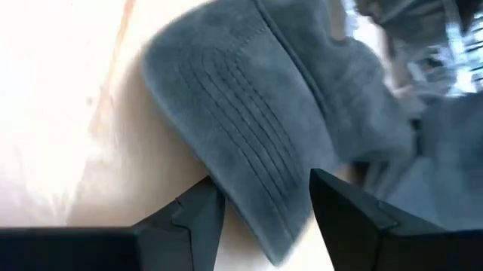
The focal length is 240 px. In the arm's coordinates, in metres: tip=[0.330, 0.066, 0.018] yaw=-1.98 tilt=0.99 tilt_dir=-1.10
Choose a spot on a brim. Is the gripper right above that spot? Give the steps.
Brim: pixel (249, 120)
Where the gripper would land: (266, 177)
Offset right in the picture ≈ -0.015 m
Offset up in the picture ≈ 0.022 m
Picture right, in the arm's axes = (cos(yaw), sin(yaw)) = (cos(-1.98), sin(-1.98)) = (-0.398, -0.917)
Picture up, in the arm's axes = (-sin(yaw), cos(yaw)) = (0.917, -0.398)
Move = offset right · picture right + offset up · picture up = -0.015 · (-0.398, -0.917) + 0.022 · (0.917, -0.398) = (0.026, 0.005) m
Goal = tip + move = (0.330, 0.066) + (0.026, 0.005) = (0.356, 0.071) m
Length of the move = √(0.026² + 0.005²) = 0.026 m
Lined up (within 0.02 m)? 0.026 ≥ 0.02, so no
